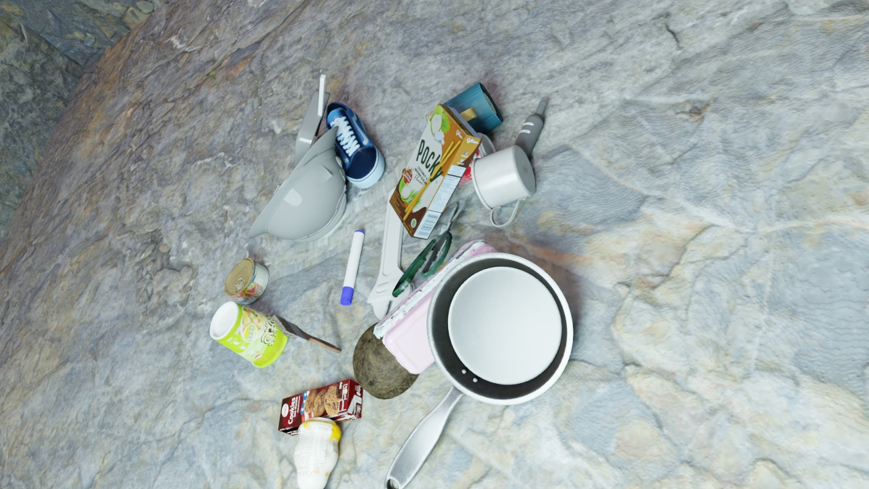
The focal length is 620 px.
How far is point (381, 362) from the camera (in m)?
0.888
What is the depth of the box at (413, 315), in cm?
87.6
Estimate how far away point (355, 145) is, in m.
1.180
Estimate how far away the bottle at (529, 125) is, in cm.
98.1
